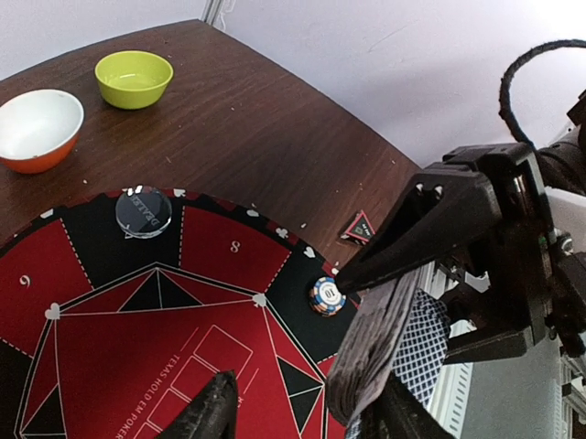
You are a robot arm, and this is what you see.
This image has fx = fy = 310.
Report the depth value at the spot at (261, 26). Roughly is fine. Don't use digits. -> sixty-five centimetres
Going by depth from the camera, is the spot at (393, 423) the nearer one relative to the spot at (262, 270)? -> yep
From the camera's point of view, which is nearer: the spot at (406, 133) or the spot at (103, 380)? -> the spot at (103, 380)
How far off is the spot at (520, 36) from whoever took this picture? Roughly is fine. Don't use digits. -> forty-three centimetres
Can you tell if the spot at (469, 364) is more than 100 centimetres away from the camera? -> nope
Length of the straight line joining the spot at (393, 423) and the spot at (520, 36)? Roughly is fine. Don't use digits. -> seventy centimetres
